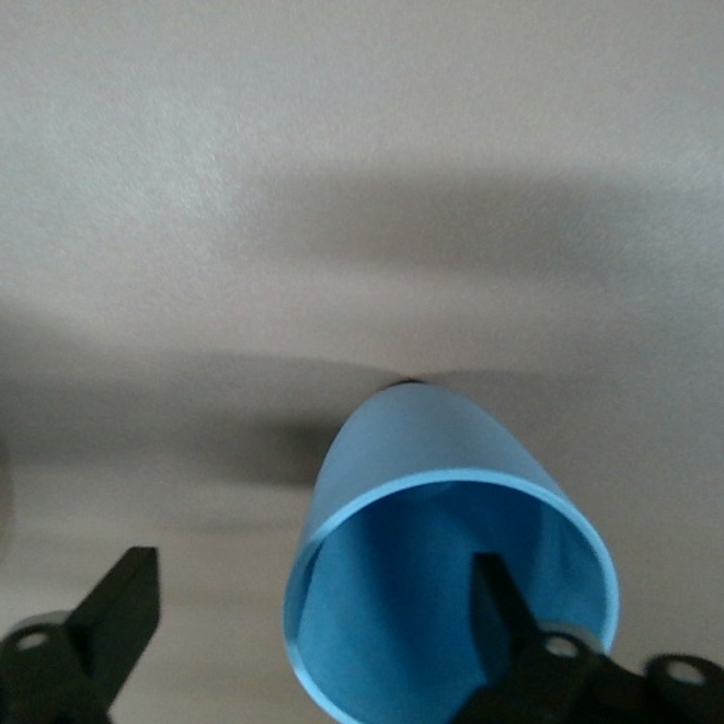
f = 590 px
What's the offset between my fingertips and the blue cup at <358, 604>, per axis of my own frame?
right: 1.2 centimeters, then down: 1.2 centimeters, then forward: 1.5 centimeters
